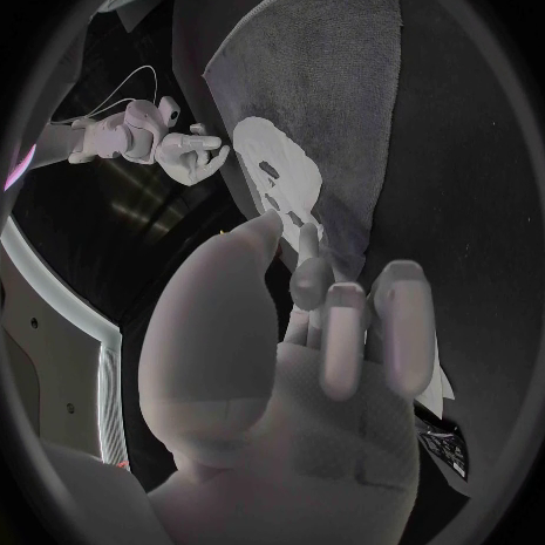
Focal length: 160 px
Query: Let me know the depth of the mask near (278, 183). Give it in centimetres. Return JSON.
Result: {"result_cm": 21.8}
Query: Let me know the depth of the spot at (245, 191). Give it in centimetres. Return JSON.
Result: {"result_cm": 43.7}
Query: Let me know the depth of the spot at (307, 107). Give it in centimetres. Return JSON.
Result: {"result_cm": 9.8}
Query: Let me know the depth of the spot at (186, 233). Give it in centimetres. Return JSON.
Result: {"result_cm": 111.9}
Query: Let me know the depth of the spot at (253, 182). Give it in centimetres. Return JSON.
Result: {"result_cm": 31.4}
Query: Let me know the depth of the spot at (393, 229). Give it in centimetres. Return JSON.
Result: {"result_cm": 9.8}
